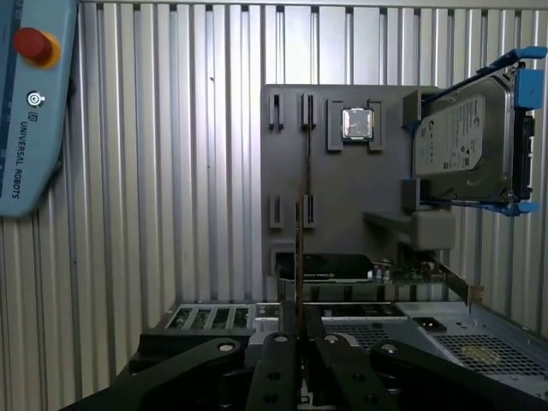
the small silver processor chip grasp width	3.3 cm
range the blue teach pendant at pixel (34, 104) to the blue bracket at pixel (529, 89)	43.3 cm
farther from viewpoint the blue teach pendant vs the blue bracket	The blue teach pendant
